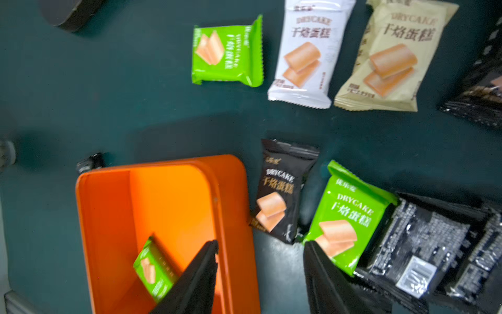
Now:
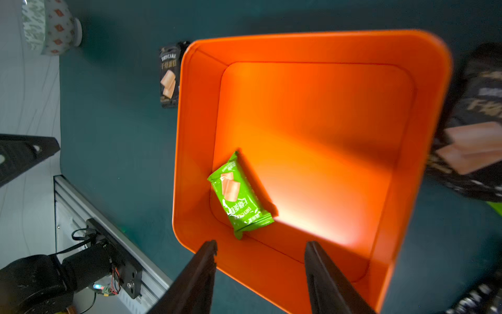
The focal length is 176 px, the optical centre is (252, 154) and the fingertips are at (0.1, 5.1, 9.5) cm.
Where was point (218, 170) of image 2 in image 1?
[138, 257]
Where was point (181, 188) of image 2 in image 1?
[99, 290]
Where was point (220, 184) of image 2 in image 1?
[142, 269]
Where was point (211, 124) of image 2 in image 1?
[126, 219]
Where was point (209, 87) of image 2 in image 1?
[114, 193]
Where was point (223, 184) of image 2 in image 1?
[144, 269]
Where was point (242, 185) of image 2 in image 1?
[157, 266]
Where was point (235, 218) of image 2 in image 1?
[158, 298]
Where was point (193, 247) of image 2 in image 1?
out of view
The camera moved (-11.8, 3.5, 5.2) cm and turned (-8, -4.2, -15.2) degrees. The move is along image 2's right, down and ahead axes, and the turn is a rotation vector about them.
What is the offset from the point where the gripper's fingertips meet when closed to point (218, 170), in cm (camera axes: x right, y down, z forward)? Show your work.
In image 1: (138, 257)
Lens distortion: small
Corrected for the turn = (138, 257) rotated by (8, 4.2, 15.2) degrees = (144, 195)
Disparity in x = 144 - 218 = -74 px
Pixels from centre = 144 - 252 = -108 px
Depth = (focal length × move right - pixels from centre × move ahead) / disparity = (176 × (-11.8) - (-108) × 5.2) / (-74) = (-2076.8 - (-561.6)) / (-74) = -1515.2 / (-74) = 20.5 cm
Right of the camera ≈ -4.0 cm
Down from the camera ≈ 1.7 cm
Offset = (right, down, depth) - fingertips = (-4.0, 1.7, 20.5) - (0.1, 5.1, 9.5) = (-4.1, -3.4, 11.0) cm
If I closed now, would that point be between the fingertips? no
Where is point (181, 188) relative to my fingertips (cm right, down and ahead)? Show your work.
In image 1: (99, 290)
Lens distortion: small
Corrected for the turn = (99, 290) rotated by (8, 4.2, 15.2) degrees = (107, 212)
Disparity in x = 107 - 181 = -74 px
Pixels from centre = 107 - 252 = -145 px
Depth = (focal length × move right - pixels from centre × move ahead) / disparity = (176 × (-11.8) - (-145) × 5.2) / (-74) = (-2076.8 - (-754)) / (-74) = -1322.8 / (-74) = 17.9 cm
Right of the camera ≈ -7.3 cm
Down from the camera ≈ 3.2 cm
Offset = (right, down, depth) - fingertips = (-7.3, 3.2, 17.9) - (0.1, 5.1, 9.5) = (-7.4, -1.9, 8.4) cm
If I closed now, would that point be between the fingertips? no
